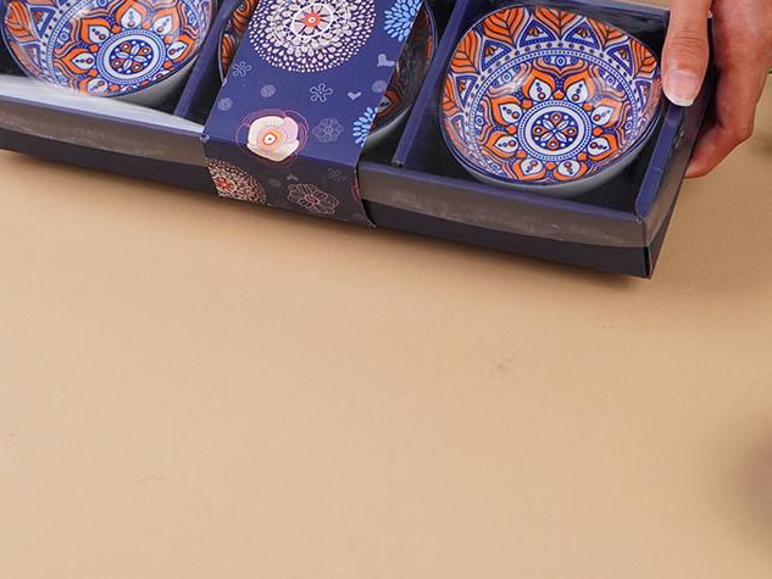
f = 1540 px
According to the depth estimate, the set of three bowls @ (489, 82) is 80 cm from the camera.
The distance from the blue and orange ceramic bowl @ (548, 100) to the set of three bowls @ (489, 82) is 3 cm.
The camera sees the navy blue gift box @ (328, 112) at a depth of 75 cm.
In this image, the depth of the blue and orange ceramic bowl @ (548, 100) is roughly 80 cm.
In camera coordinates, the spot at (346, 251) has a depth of 80 cm.
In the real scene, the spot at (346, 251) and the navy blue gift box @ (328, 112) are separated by 9 cm, point to point.
